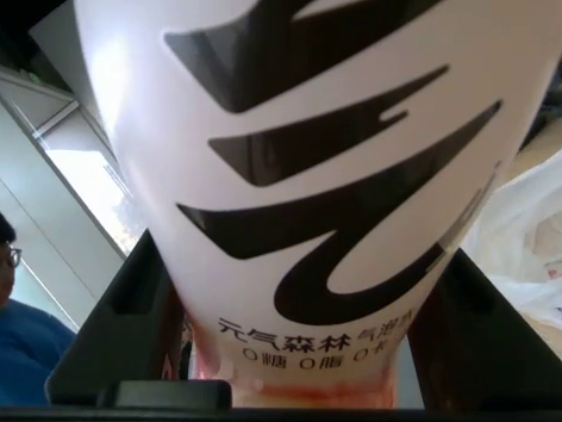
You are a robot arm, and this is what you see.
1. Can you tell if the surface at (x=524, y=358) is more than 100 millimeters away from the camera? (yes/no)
No.
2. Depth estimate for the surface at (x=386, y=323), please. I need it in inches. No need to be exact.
Its depth is about 3 inches.
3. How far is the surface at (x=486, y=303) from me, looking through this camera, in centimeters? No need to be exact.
8 centimeters from the camera.
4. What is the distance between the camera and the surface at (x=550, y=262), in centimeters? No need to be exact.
I'd say 46 centimeters.
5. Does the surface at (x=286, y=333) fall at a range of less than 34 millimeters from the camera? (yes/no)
No.
